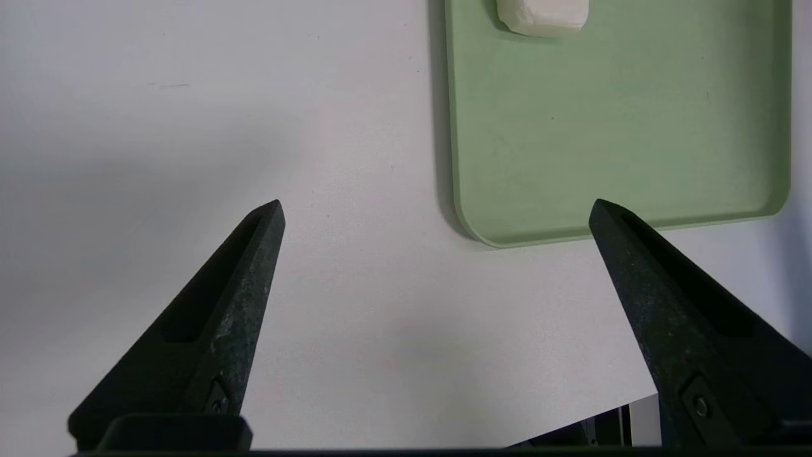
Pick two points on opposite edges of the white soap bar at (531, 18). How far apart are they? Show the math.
Real size ≈ 5.6 cm
Edge pixels: (500, 18), (586, 18)
Size in pixels = 586 - 500 = 86 px
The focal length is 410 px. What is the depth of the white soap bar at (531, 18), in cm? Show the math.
Distance = focal length × real size / size in pixels = 410 × 5.6 / 86 = 26.7 cm
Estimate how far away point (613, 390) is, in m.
0.326
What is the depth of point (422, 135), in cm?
25.1
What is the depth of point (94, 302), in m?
0.189
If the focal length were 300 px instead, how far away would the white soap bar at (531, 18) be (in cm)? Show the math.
Distance = focal length × real size / size in pixels = 300 × 5.6 / 86 = 19.5 cm
